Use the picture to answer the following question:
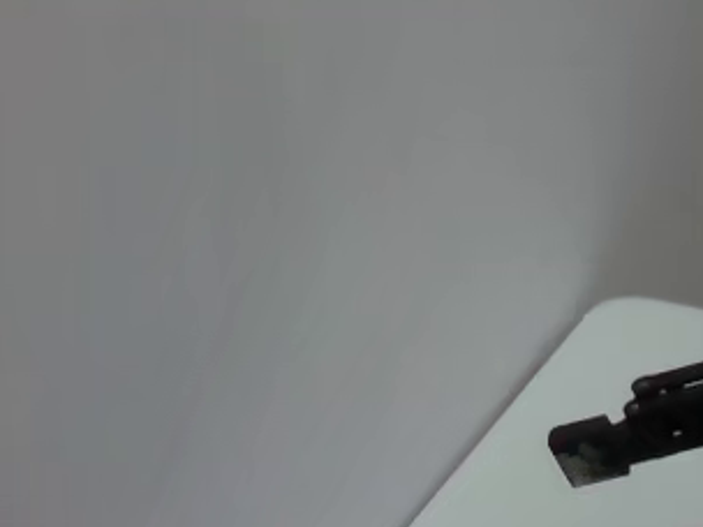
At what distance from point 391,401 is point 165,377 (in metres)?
0.16

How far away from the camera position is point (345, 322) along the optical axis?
0.52m

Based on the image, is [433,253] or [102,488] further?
[433,253]

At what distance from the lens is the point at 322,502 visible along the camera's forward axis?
529mm

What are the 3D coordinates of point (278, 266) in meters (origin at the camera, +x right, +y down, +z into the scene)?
(-0.024, 0.001, 0.466)

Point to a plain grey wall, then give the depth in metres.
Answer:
(15,186), 0.349 metres

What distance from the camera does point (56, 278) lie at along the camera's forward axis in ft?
1.21

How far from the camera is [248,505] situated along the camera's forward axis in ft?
1.58

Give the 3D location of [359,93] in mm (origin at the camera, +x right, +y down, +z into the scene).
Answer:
(3, -59, 490)

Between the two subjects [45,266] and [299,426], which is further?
[299,426]

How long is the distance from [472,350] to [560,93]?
126 mm

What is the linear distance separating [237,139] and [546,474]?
26.5 centimetres

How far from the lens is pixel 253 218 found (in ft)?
1.47

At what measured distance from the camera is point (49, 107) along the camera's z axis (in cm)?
35.4

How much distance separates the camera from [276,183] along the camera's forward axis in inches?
17.93

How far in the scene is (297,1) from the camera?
443 millimetres

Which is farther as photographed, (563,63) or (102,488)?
(563,63)

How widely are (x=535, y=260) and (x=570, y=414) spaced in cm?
7.4
